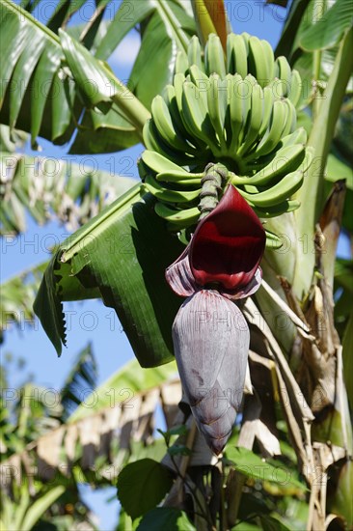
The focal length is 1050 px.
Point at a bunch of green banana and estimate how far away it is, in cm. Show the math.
Location: (226, 132)
Edges: (181, 229), (264, 41)
Size in pixels = √((264 - 181)² + (229 - 41)²) = 206 px
True size ≈ 34.5 cm
Depth = focal length · true size / size in pixels = 1050 · 34.5 / 206 = 175.8 cm
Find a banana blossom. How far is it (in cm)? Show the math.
Location: (216, 312)
Edges: (208, 445), (230, 184)
Size in pixels = √((230 - 208)² + (445 - 184)²) = 262 px
True size ≈ 35.0 cm
Depth = focal length · true size / size in pixels = 1050 · 35.0 / 262 = 140.3 cm
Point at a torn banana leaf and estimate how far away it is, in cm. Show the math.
Location: (117, 275)
Edges: (115, 202), (144, 366)
Size in pixels = √((144 - 115)² + (366 - 202)²) = 167 px
True size ≈ 30.5 cm
Depth = focal length · true size / size in pixels = 1050 · 30.5 / 167 = 191.8 cm
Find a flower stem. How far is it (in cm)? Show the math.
Location: (211, 187)
Edges: (200, 220), (218, 164)
Size in pixels = √((218 - 200)² + (220 - 164)²) = 59 px
True size ≈ 8.6 cm
Depth = focal length · true size / size in pixels = 1050 · 8.6 / 59 = 153.1 cm
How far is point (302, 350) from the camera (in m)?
2.139
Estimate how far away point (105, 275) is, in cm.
188.8
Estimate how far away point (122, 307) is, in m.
1.882
